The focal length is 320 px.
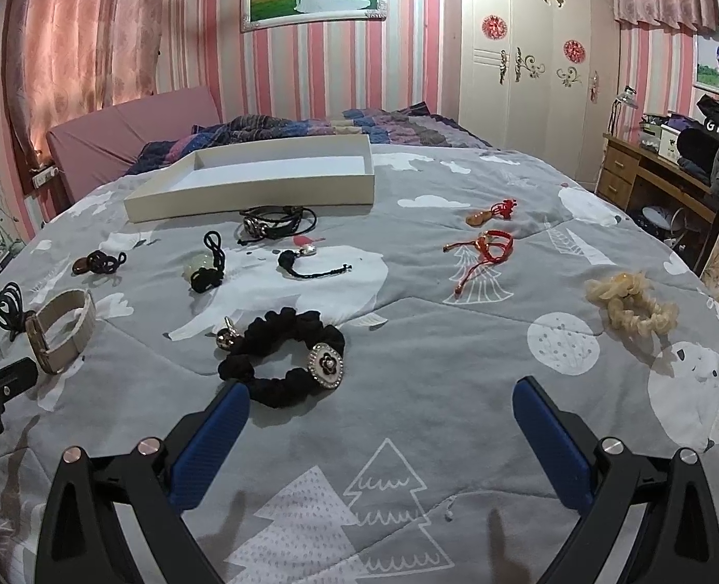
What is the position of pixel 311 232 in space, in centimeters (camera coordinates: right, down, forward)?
(-4.5, -5.6, 29.4)

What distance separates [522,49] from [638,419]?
276.6cm

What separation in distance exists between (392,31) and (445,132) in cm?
149.2

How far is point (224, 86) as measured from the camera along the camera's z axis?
8.051ft

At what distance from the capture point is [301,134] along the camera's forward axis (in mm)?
1666

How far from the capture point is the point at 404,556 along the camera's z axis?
9.0 cm

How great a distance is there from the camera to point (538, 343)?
6.90 inches

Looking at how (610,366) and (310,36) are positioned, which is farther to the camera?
(310,36)

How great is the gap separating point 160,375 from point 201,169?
474 millimetres

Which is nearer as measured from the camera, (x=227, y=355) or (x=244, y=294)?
(x=227, y=355)

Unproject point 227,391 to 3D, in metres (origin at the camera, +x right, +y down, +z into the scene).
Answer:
(-0.045, 0.034, 0.099)

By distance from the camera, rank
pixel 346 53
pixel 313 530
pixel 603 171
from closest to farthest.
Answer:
pixel 313 530, pixel 603 171, pixel 346 53

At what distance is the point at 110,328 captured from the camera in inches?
7.54

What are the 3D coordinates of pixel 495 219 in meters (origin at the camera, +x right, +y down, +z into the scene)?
(0.142, -0.077, 0.310)

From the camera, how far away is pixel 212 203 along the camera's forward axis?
1.087 feet

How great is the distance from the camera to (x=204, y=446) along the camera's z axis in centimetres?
7.5

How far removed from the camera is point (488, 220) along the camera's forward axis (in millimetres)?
309

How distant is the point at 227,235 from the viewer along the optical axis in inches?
11.51

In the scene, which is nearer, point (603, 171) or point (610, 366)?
point (610, 366)

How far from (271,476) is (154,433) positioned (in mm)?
70

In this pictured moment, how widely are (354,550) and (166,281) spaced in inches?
9.42

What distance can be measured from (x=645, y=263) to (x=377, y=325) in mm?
302

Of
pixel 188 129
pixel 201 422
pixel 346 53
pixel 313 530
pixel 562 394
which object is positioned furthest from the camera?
pixel 346 53
